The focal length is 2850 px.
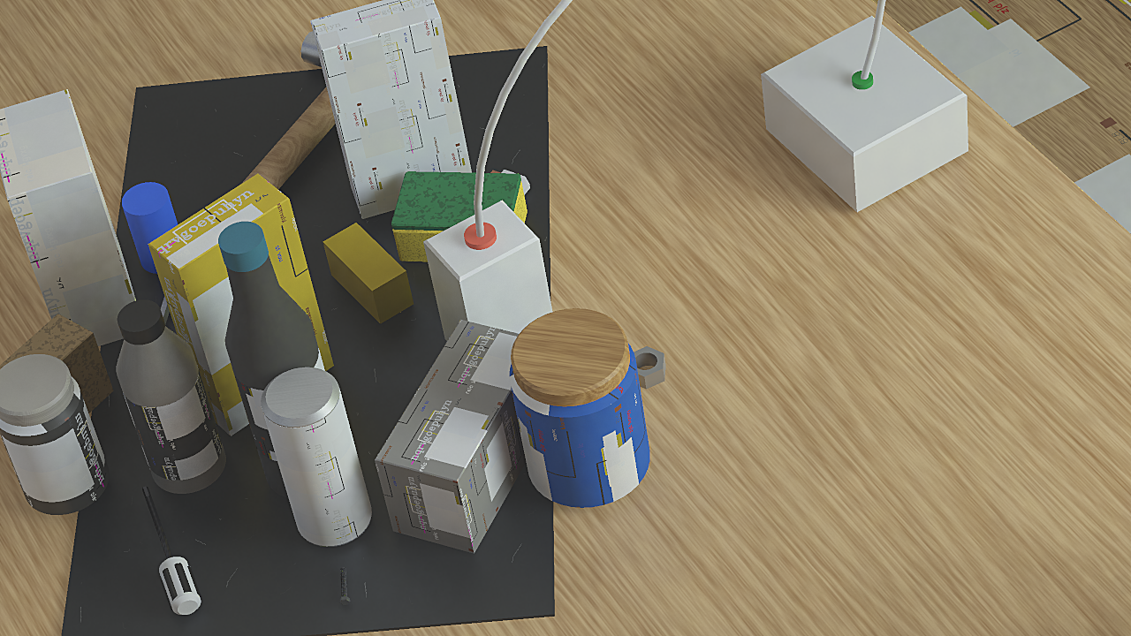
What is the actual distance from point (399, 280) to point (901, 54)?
417mm

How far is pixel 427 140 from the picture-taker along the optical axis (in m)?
2.154

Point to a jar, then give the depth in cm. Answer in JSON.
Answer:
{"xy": [50, 435], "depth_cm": 195.6}

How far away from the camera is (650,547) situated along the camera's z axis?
1.939 m

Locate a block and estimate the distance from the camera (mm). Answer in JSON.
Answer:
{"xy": [368, 273], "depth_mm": 2100}

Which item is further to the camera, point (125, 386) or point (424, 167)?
point (424, 167)

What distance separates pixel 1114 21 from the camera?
3.215m

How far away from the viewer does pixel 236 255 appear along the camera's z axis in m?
1.849

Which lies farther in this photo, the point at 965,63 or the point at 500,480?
the point at 965,63

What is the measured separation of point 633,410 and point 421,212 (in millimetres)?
294

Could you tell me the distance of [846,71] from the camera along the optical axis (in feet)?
7.054

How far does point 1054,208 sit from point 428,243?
1.541 ft

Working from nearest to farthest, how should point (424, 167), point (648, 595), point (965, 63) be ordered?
1. point (648, 595)
2. point (424, 167)
3. point (965, 63)

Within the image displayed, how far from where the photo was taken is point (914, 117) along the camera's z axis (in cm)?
210.6

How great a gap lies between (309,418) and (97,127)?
52.9 cm

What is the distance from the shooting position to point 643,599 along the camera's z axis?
1909 mm

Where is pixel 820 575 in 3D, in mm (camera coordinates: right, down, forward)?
(170, 172, 1904)

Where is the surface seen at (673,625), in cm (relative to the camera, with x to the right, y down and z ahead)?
(7.2, 20.4, 189.0)

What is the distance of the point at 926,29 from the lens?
3245 millimetres
